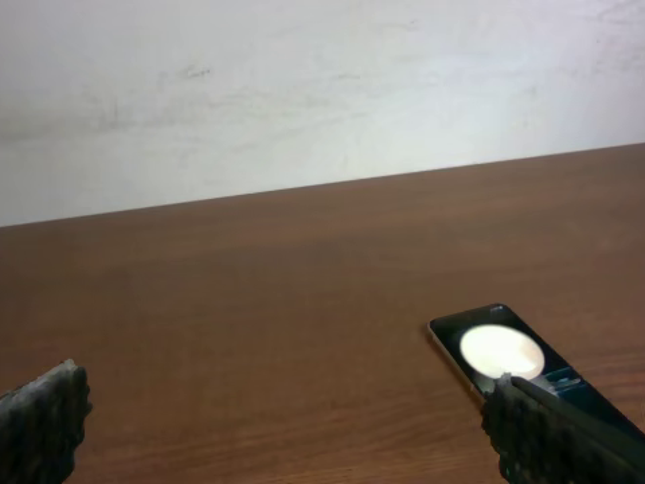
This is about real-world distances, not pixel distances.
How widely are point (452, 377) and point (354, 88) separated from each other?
400 millimetres

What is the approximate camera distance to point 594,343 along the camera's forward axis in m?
0.336

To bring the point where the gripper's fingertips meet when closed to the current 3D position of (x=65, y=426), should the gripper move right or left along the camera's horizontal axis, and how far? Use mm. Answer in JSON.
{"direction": "left", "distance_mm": 45}

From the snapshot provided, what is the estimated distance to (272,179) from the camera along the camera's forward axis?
0.621 meters

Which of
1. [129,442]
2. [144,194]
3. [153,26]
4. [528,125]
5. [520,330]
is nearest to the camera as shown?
[129,442]

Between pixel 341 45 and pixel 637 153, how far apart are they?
45.6 centimetres

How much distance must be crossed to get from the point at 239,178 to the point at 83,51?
244 mm

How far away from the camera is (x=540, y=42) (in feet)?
1.926

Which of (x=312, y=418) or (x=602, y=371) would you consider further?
(x=602, y=371)

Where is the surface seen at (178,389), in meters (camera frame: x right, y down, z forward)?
(-0.108, 0.110, 0.319)

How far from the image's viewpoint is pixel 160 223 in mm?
562

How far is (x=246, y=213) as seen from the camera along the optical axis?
1.876ft

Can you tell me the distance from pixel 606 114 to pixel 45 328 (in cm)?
76.9

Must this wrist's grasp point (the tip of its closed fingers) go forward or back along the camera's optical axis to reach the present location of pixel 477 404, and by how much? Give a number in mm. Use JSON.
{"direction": "forward", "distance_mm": 200}

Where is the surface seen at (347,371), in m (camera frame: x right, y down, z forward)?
(0.018, 0.096, 0.326)

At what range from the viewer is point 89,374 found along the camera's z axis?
0.335 m

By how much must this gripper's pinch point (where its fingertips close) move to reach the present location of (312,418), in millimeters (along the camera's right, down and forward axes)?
(0, 84, 196)

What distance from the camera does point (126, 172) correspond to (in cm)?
58.1

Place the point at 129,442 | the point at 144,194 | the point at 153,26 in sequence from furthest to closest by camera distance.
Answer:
the point at 144,194 → the point at 153,26 → the point at 129,442

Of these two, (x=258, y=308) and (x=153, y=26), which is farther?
(x=153, y=26)

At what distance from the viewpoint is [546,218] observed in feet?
1.654

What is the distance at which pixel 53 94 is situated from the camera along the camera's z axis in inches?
20.51

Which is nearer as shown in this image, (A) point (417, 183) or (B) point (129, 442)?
(B) point (129, 442)

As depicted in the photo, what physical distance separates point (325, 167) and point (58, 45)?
0.366 m

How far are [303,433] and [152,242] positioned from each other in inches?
13.02

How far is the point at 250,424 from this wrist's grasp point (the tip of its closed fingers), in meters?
0.218

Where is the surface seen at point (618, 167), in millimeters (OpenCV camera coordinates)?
(401, -101, 612)
